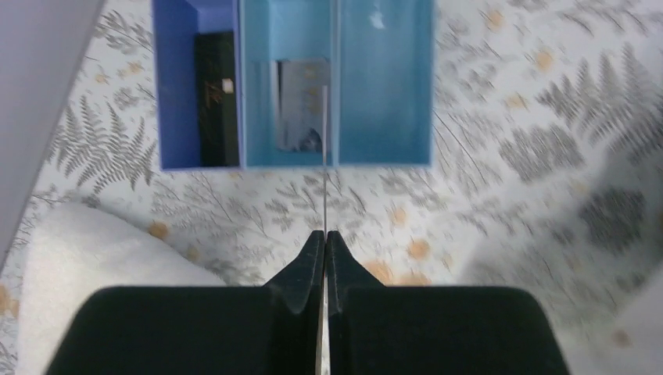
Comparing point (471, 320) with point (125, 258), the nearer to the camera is point (471, 320).
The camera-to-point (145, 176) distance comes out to 357 mm.
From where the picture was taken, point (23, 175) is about 370 mm away.
